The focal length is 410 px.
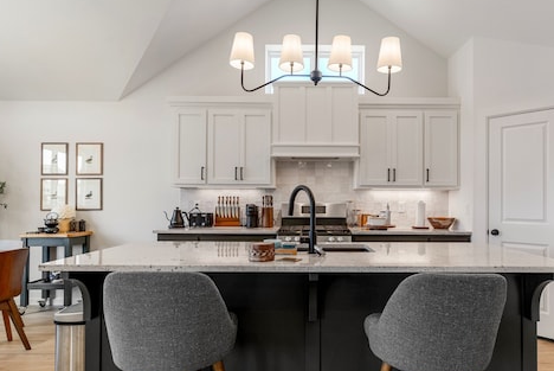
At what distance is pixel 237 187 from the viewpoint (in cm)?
465

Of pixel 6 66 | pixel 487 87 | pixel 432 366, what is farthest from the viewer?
pixel 6 66

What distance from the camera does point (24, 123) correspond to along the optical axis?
516cm

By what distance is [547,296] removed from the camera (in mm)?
3494

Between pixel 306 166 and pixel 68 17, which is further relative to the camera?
pixel 306 166

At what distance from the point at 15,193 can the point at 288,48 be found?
13.6 feet

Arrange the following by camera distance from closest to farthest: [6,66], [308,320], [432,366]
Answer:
1. [432,366]
2. [308,320]
3. [6,66]

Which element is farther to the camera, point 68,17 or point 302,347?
point 68,17

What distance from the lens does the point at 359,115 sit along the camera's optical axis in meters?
4.52

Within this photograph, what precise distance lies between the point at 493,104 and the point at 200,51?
3.35 metres

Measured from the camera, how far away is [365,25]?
501 cm

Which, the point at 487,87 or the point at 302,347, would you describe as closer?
the point at 302,347

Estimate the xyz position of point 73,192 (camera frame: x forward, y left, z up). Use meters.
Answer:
(5.10, 2.39, -0.09)

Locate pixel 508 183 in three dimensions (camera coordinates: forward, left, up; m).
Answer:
(3.76, -2.22, 0.02)

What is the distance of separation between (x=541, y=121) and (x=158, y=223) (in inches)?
166

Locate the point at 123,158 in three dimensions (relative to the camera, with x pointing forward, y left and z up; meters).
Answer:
(5.07, 1.81, 0.32)

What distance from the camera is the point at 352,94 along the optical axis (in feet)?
14.6

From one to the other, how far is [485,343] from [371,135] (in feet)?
10.6

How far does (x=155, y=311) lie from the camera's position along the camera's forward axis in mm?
1612

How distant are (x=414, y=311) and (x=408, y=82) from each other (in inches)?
156

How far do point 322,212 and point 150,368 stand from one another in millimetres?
3370

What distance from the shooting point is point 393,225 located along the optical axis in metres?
4.66

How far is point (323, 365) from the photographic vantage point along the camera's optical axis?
2125mm
